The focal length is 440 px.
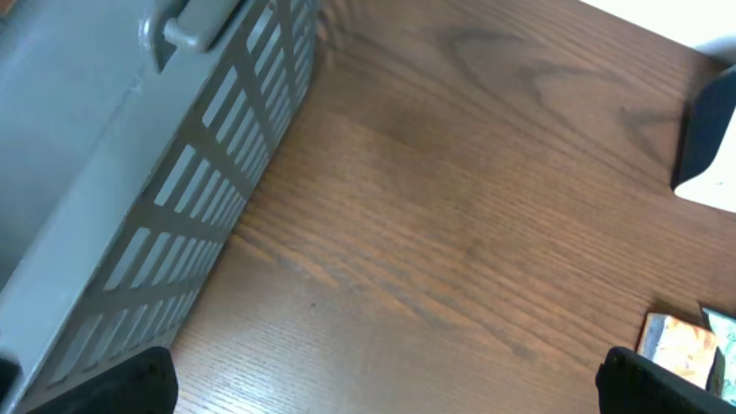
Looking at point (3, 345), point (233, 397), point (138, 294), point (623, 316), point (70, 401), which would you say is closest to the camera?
point (70, 401)

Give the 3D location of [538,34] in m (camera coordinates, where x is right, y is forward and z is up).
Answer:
(0.168, 0.428, 0.170)

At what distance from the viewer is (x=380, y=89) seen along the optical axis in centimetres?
40.9

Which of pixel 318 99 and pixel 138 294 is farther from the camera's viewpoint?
pixel 318 99

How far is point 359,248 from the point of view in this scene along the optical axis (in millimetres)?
383

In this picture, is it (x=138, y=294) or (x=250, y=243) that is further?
(x=250, y=243)

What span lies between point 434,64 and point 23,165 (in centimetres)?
35.5

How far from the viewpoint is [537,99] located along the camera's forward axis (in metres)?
0.417

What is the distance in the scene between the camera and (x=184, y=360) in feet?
1.178

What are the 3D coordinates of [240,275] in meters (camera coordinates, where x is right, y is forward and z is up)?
(-0.108, 0.373, -0.058)

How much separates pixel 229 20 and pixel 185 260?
0.485 feet

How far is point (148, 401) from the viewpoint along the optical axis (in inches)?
3.52

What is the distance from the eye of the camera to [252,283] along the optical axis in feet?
1.222

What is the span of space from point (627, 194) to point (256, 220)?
1.129ft

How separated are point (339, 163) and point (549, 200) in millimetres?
197

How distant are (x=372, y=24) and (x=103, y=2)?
23.1cm

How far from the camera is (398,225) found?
0.388 m

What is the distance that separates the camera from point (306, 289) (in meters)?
0.374

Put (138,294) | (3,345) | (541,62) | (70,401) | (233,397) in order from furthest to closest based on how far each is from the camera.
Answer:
(541,62) > (233,397) > (138,294) > (3,345) > (70,401)

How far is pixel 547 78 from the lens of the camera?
0.421m

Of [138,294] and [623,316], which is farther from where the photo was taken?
[623,316]

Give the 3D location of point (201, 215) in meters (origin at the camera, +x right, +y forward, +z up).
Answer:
(-0.089, 0.236, -0.004)

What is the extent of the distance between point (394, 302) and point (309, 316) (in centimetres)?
7.3
